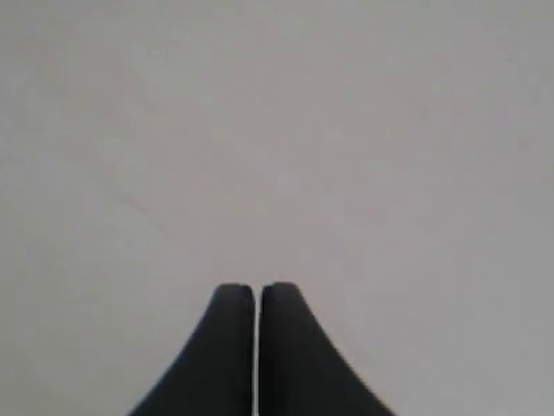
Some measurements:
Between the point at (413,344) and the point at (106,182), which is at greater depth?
That's the point at (413,344).

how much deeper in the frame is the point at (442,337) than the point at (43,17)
Something like 0.044 meters.

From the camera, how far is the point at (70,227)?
Depth: 0.213 meters.

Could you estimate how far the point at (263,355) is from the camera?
Somewhere near 0.104 meters.

